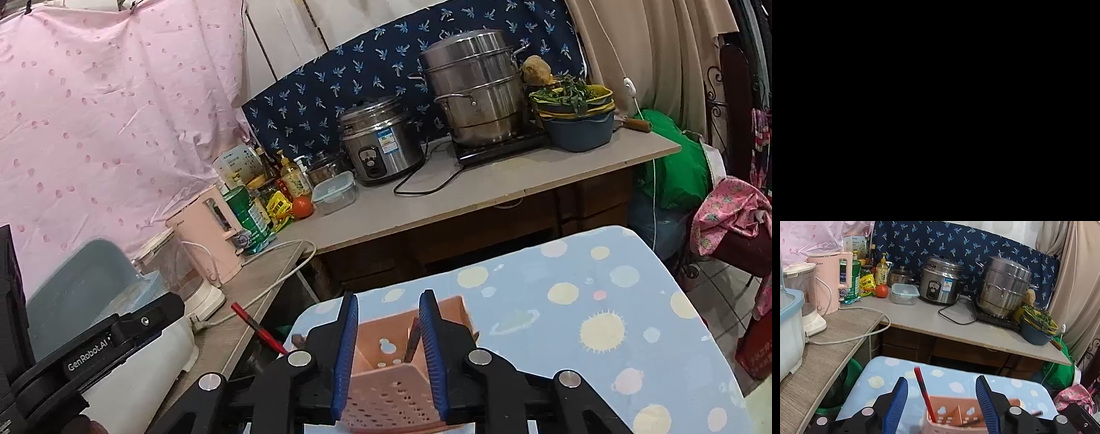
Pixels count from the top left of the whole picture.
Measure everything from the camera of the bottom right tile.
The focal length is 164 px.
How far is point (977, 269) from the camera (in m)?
1.088
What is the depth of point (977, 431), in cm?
23.0
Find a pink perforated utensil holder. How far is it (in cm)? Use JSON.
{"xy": [956, 432], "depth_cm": 23.2}
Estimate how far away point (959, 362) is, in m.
0.913
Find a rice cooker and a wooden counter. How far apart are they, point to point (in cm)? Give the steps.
Rice cooker: at (940, 281), depth ≈ 86.0 cm
Wooden counter: at (807, 376), depth ≈ 29.3 cm
Offset in the image plane ≈ 51.4 cm
Depth offset = 86.0 - 29.3 = 56.7 cm
Straight-line distance = √(offset in the image plane² + depth offset²) = √(51.4² + 56.7²) = 76.5 cm
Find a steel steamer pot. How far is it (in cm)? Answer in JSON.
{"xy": [1004, 291], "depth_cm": 78.2}
